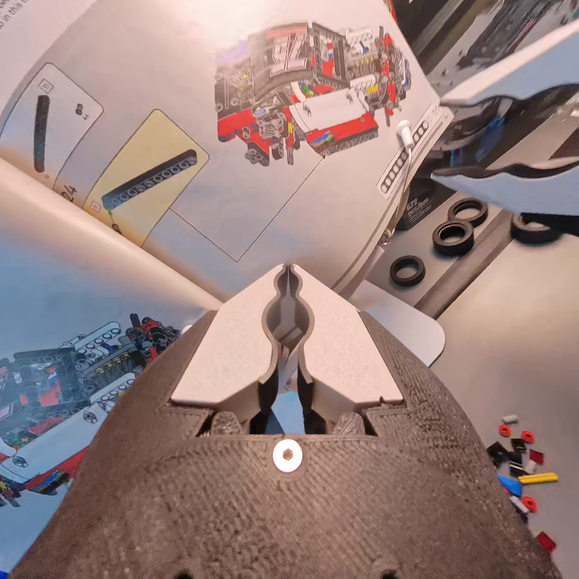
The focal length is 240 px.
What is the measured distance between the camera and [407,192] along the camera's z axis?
0.202m

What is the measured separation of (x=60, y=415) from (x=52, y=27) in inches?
7.95

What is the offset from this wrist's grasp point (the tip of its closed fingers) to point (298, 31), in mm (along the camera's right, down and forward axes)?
(6, -150, 2)

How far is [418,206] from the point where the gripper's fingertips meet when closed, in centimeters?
28.0

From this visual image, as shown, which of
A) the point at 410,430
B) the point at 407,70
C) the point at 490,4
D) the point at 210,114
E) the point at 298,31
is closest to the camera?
the point at 410,430

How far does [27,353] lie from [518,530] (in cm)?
19.3

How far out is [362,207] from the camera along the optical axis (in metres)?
0.169

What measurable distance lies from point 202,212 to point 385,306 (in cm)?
26.5

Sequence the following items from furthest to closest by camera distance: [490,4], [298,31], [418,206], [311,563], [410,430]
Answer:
1. [418,206]
2. [490,4]
3. [298,31]
4. [410,430]
5. [311,563]

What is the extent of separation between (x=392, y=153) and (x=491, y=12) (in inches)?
7.39

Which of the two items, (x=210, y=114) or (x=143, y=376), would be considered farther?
(x=210, y=114)

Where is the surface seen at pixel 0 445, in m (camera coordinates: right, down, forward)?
(-0.158, 0.085, 0.133)

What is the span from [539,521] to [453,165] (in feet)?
1.181

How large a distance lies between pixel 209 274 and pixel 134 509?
11.7 cm

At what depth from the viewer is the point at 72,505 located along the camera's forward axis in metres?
0.046

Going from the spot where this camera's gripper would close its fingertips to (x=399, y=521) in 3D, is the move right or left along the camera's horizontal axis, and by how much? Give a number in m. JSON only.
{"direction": "right", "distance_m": 0.019}

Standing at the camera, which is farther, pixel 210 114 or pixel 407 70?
pixel 407 70

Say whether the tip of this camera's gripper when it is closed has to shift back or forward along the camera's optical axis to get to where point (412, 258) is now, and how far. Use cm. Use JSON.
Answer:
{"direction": "forward", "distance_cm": 17.0}

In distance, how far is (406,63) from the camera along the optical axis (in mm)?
193

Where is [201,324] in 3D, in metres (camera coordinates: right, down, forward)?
(-0.033, 0.013, 0.090)

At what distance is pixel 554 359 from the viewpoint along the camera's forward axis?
21.5 cm

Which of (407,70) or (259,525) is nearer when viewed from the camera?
(259,525)

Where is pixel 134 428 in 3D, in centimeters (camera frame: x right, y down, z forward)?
(-3.7, 3.3, 5.8)

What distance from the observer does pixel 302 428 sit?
304 millimetres

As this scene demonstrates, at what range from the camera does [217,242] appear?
14.3 centimetres

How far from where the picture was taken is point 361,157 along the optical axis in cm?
17.2

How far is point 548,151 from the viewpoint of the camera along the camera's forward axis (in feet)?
1.002
